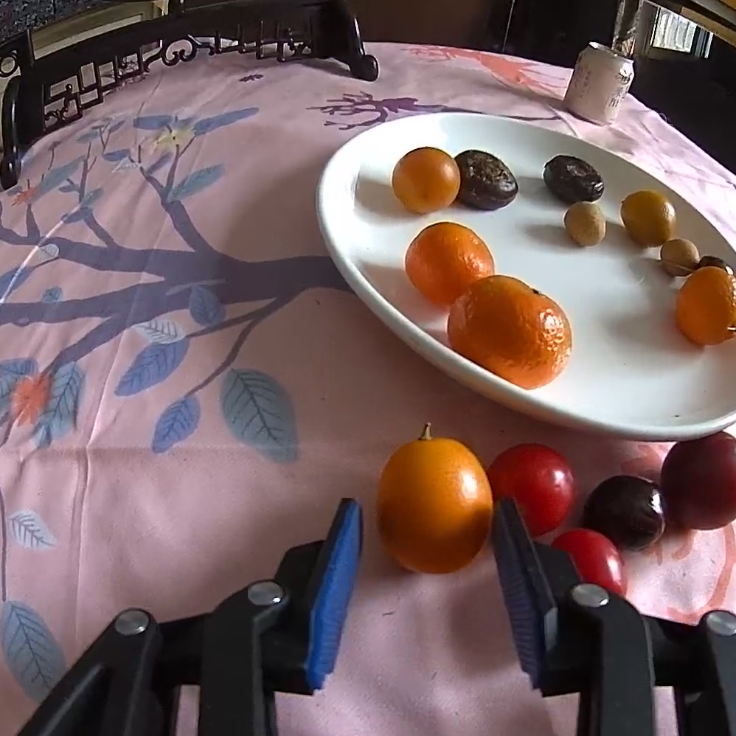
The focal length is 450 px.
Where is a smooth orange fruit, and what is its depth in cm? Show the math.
Pixel: (504, 326)
Edges: (458, 299), (567, 360)
Size in pixels = sqrt((567 - 458)^2 + (360 - 299)^2) = 125 px
Actual size: about 4.3 cm
Depth = focal length * actual size / size in pixels = 450 * 4.3 / 125 = 15.5 cm
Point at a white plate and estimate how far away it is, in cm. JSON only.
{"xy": [636, 380], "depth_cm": 19.1}
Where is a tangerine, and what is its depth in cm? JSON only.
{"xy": [709, 306], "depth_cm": 19.1}
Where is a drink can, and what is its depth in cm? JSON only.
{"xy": [602, 73], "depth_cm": 36.8}
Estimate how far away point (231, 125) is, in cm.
28.1
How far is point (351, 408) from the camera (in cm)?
16.7
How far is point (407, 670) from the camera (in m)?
0.119
